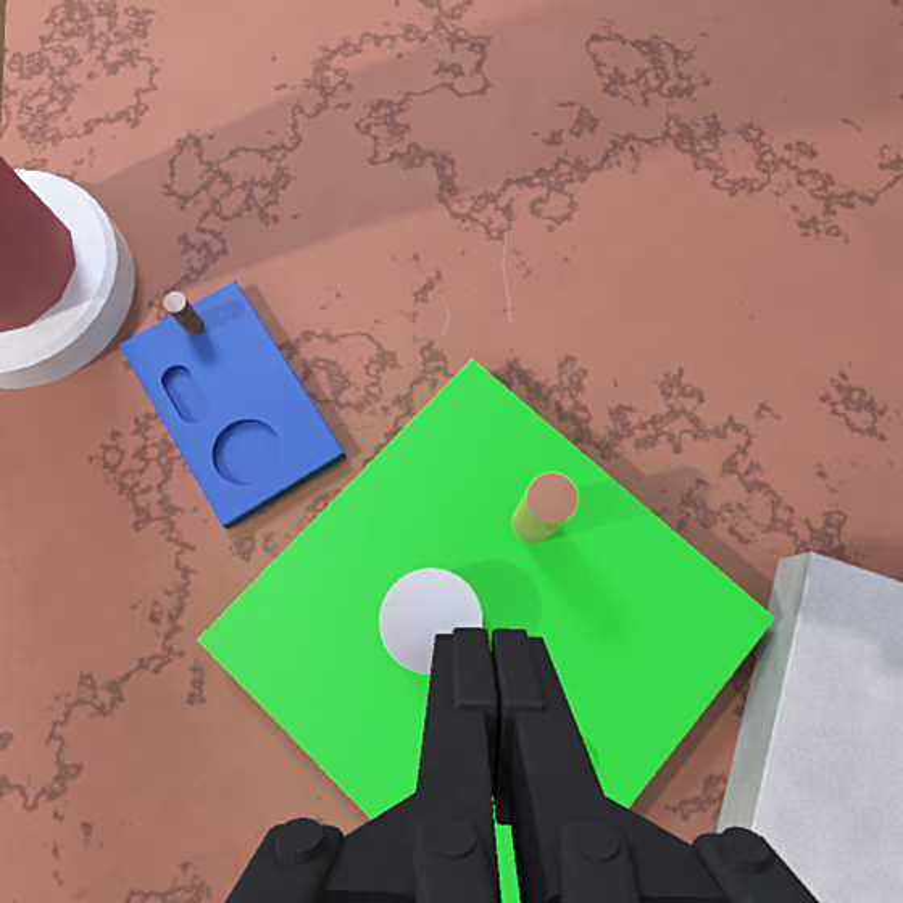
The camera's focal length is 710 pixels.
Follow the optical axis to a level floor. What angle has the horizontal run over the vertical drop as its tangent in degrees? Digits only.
15
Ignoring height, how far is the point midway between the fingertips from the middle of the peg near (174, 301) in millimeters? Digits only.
168
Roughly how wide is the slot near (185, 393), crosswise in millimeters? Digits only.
12
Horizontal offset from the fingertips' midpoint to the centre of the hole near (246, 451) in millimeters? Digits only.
113
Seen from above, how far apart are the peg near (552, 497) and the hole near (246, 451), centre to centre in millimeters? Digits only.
112
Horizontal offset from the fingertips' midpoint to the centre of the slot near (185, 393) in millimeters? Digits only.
148
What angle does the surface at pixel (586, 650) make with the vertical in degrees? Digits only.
90
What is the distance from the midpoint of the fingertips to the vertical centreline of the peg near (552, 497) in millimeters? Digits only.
53
